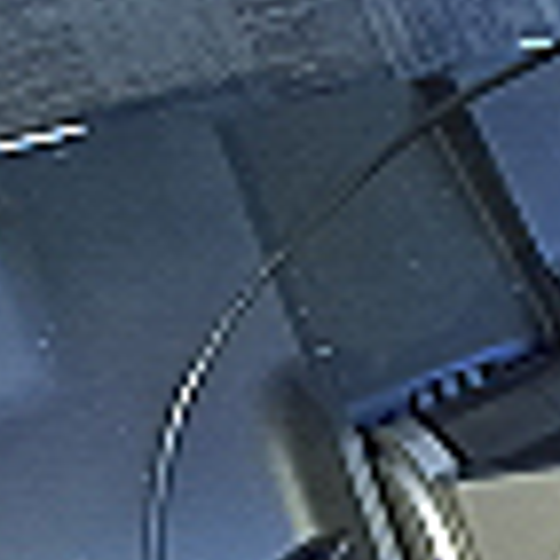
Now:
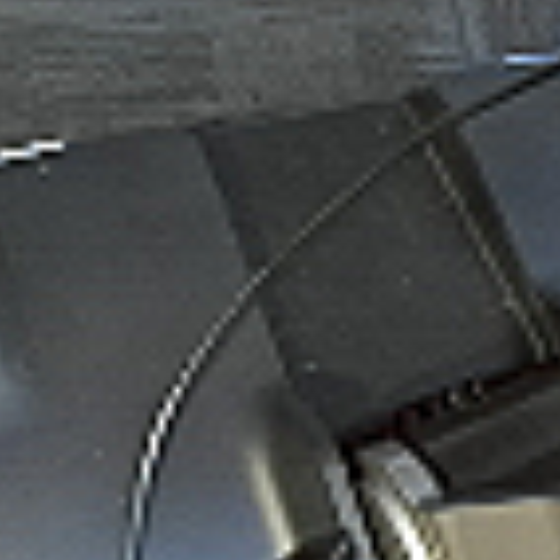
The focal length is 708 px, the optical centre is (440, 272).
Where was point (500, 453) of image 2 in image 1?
[512, 422]
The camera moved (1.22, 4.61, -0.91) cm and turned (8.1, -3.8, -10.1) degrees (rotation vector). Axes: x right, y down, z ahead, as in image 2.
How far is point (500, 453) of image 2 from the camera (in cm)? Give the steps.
Same point in image 1: (512, 422)
Lens distortion: small
With the camera's turn undone = (512, 422) rotated by (-8.1, 3.8, 10.1) degrees = (526, 547)
Parallax in y = 547 − 453 = 94 px
Pixels from centre = 547 − 272 = 275 px
Depth = (focal length × move down − pixels from centre × move ahead) / parallax = (708 × 4.61 − 275 × (-0.91)) / 94 = (3263.88 − (-250.25)) / 94 = 3514.13 / 94 = 37.4 cm
